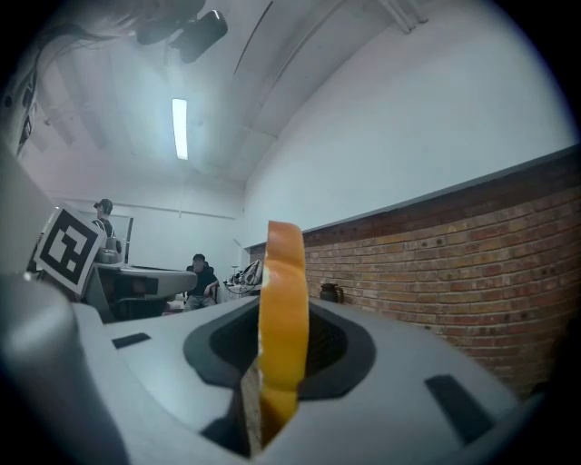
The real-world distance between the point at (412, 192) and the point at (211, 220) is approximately 313.7 centimetres.
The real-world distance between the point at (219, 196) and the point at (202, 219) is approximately 63.9 centimetres.
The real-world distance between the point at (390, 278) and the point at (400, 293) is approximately 11.0 centimetres.
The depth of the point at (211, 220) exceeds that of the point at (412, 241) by 213.4 centimetres.
